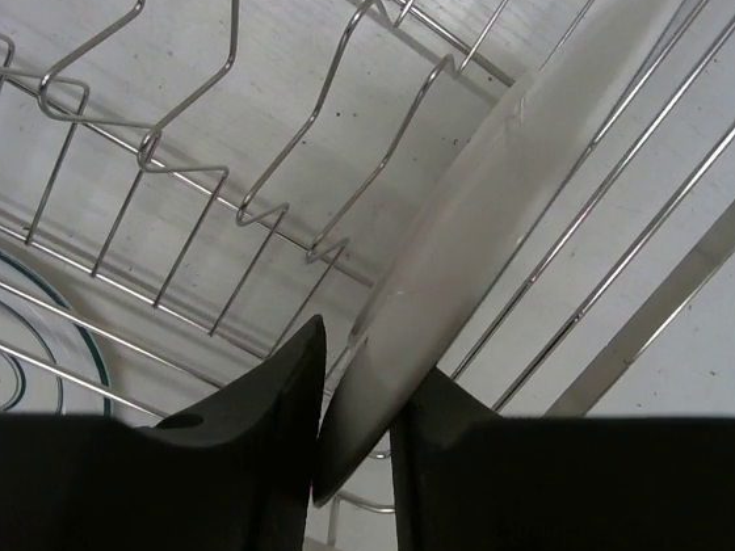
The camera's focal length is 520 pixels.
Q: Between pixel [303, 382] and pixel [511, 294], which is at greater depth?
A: pixel [511, 294]
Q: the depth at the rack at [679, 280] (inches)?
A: 11.1
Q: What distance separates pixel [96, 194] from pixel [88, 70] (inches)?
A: 2.2
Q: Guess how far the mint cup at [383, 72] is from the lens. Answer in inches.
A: no mint cup in this image
